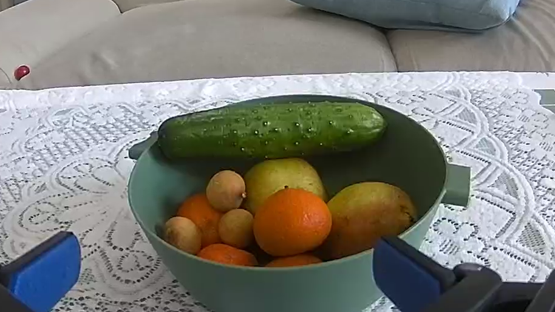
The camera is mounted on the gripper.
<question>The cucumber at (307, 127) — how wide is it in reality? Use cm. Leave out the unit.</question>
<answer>3.7</answer>
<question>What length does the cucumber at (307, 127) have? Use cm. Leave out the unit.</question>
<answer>15.8</answer>
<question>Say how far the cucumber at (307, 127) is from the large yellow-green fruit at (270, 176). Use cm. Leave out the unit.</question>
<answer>4.1</answer>
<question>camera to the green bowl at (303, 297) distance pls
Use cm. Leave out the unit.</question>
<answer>19.8</answer>
